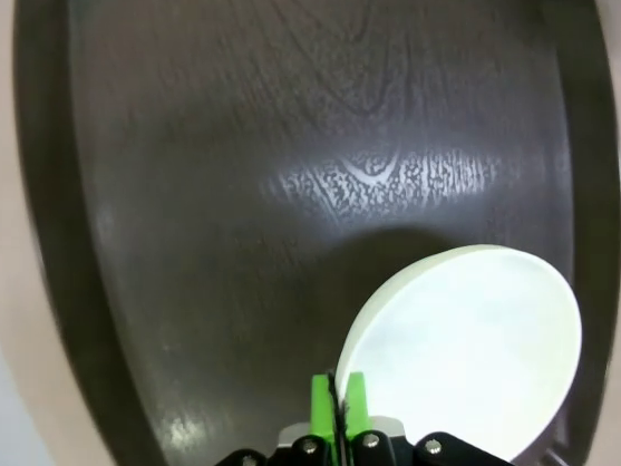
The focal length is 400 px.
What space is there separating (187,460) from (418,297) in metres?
0.160

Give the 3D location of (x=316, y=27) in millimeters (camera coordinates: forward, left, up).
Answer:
(166, -2, 93)

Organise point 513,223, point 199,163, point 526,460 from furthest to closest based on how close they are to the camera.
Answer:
point 526,460
point 513,223
point 199,163

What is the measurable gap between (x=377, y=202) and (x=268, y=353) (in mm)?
88

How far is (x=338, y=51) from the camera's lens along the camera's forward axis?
0.169 meters

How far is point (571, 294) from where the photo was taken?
13.7 centimetres

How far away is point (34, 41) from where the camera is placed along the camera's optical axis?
14.3 centimetres

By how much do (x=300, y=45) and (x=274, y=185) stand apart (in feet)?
0.211

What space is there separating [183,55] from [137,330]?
130 mm

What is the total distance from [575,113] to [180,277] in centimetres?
22.2

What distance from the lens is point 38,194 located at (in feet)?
0.507

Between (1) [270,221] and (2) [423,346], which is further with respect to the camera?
(1) [270,221]

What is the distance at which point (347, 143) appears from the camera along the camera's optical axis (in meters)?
0.176

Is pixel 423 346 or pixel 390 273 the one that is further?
pixel 390 273

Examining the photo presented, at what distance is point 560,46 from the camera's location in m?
0.177

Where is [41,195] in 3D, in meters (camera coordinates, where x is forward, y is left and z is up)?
(0.155, 0.122, 0.018)

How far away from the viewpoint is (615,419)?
0.235 metres

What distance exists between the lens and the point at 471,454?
81 millimetres

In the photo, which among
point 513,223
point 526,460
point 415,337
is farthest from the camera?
point 526,460

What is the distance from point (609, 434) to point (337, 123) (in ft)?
1.060

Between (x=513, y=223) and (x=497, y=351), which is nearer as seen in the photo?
(x=497, y=351)

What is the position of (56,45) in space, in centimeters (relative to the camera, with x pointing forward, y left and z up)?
(15.0, 12.0, 8.9)

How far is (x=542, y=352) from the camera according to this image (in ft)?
0.485
